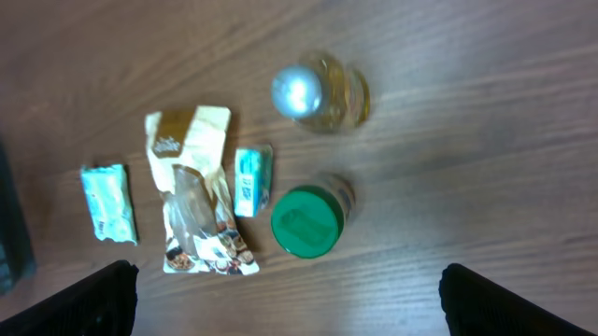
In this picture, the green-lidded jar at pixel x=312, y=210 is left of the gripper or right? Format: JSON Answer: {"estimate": "right"}
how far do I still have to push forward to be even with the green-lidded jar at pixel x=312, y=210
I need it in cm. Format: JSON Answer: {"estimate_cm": 15.9}
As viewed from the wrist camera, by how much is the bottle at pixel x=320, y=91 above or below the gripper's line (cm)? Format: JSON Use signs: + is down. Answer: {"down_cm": -3.8}
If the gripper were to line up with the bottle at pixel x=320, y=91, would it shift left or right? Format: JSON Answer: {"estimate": "right"}
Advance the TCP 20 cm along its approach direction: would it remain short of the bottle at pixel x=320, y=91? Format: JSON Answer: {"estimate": false}
